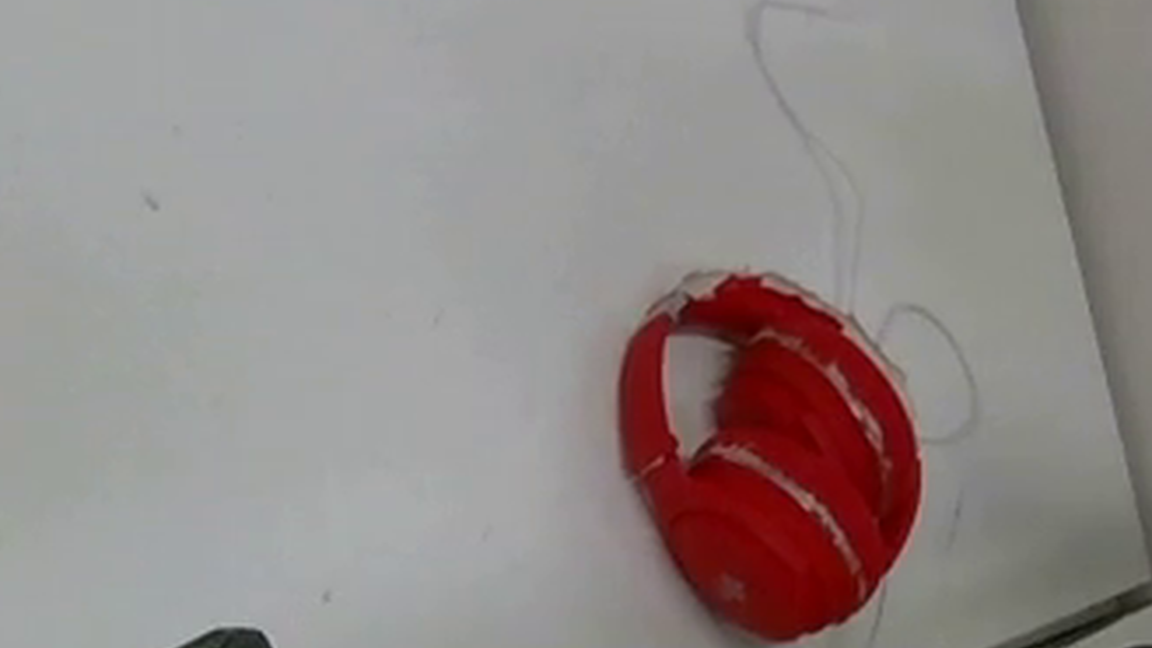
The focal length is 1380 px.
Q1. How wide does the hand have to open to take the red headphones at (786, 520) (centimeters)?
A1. About 11.6 cm.

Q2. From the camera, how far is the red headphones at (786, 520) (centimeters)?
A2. About 52.0 cm.

